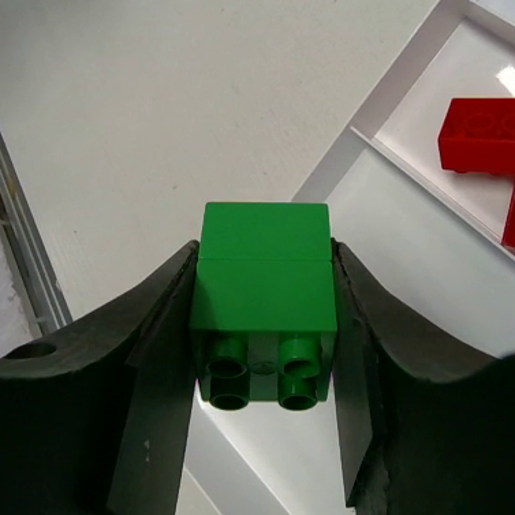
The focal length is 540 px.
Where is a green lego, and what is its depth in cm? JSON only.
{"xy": [261, 310], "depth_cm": 11.8}
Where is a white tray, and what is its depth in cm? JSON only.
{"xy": [477, 47], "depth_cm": 27.1}
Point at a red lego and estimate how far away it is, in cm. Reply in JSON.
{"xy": [492, 135], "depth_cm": 23.7}
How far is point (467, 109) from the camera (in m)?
0.25
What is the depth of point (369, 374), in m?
0.07
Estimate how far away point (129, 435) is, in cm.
7.4
